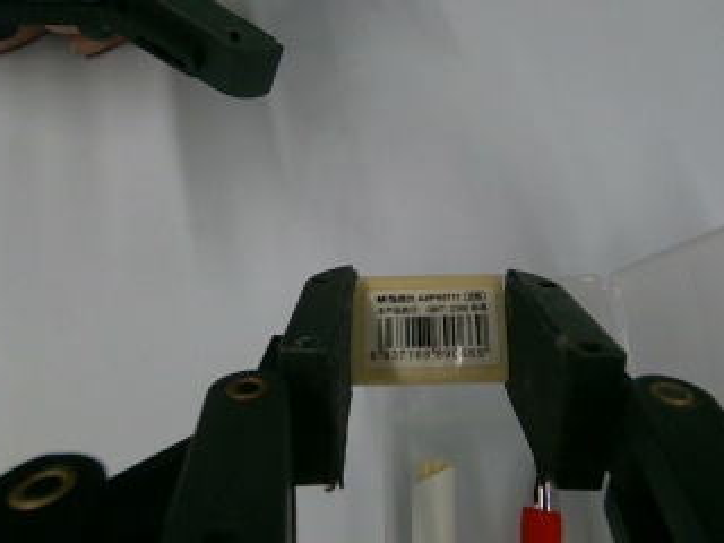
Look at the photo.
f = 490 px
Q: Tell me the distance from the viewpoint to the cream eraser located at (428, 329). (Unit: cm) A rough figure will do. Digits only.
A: 9
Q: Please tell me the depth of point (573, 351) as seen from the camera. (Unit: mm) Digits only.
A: 64
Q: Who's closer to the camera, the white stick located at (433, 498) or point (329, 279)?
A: point (329, 279)
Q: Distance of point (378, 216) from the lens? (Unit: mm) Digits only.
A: 191
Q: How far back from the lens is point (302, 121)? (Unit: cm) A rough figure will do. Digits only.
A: 21
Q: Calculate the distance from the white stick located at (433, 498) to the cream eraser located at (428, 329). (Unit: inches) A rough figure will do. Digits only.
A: 3
